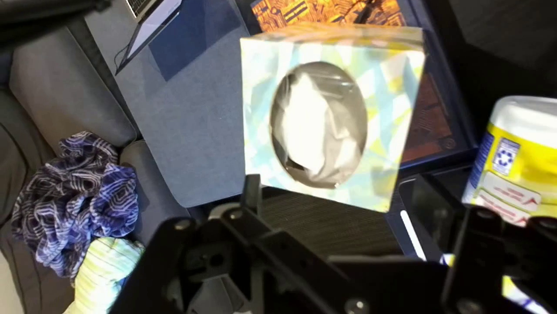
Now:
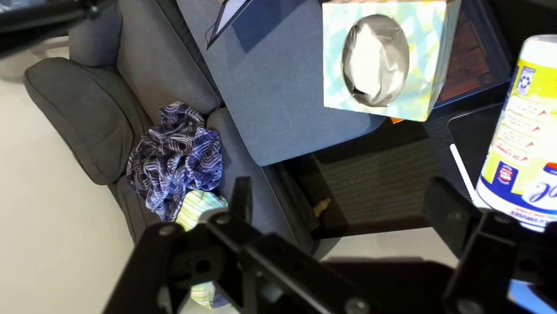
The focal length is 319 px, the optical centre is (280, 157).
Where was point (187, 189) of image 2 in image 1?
[92, 237]
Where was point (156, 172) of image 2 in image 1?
[50, 217]
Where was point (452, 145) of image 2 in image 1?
[403, 211]
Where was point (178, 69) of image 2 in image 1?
[85, 93]
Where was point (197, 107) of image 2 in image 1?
[109, 139]
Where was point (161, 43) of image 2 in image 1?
[63, 63]
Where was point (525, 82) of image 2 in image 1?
[504, 158]
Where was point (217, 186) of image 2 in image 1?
[132, 231]
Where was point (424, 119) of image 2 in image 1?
[385, 209]
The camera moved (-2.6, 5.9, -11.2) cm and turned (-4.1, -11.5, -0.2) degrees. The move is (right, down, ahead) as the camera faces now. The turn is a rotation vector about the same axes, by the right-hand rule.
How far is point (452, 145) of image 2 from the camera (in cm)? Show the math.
Same point in image 1: (403, 211)
Lens distortion: small
Corrected for the turn = (403, 211) rotated by (4.1, 11.5, 0.2) degrees = (482, 193)
Disparity in y = 193 − 145 = 48 px
Pixels from centre = 193 − 157 = 36 px
Depth = (focal length × move down − pixels from centre × move ahead) ÷ disparity = (319 × 5.9 − 36 × (-11.2)) ÷ 48 = (1882.1 − (-403.2)) ÷ 48 = 2285.3 ÷ 48 = 47.6 cm
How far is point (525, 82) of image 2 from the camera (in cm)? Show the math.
Same point in image 1: (504, 158)
Lens distortion: small
Corrected for the turn = (504, 158) rotated by (4.1, 11.5, 0.2) degrees = (618, 134)
Disparity in x = 618 − 525 = 93 px
Pixels from centre = 618 − 280 = 338 px
Depth = (focal length × move right − pixels from centre × move ahead) ÷ disparity = (319 × (-2.6) − 338 × (-11.2)) ÷ 93 = (-829.4 − (-3785.6)) ÷ 93 = 2956.2 ÷ 93 = 31.8 cm
